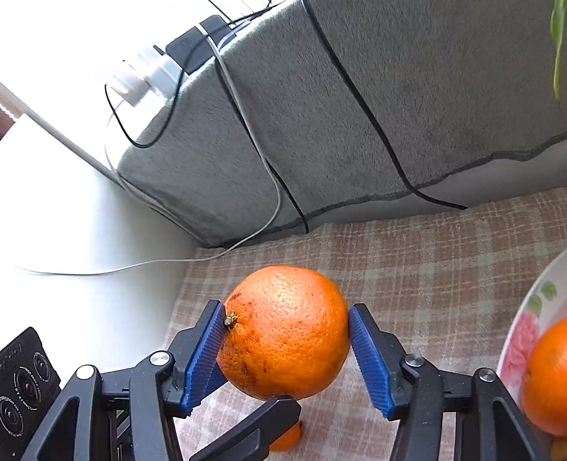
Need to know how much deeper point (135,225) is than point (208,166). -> 0.103 m
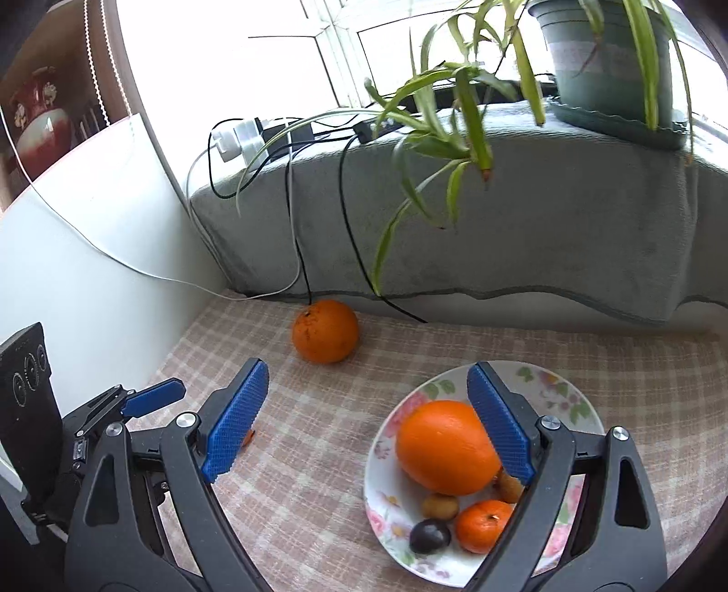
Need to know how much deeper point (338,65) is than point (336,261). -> 0.418 m
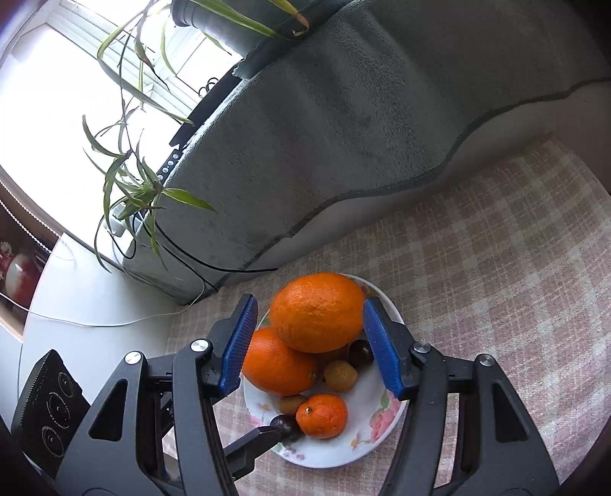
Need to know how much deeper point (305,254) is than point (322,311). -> 0.178 m
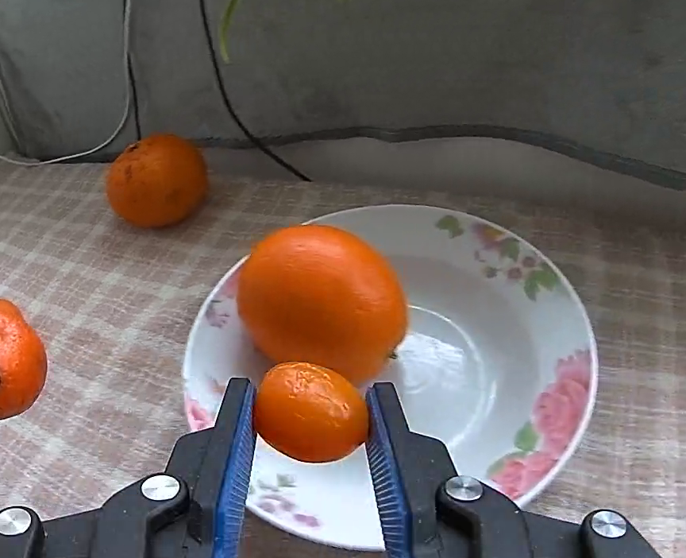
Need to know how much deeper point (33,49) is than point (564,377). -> 0.181 m
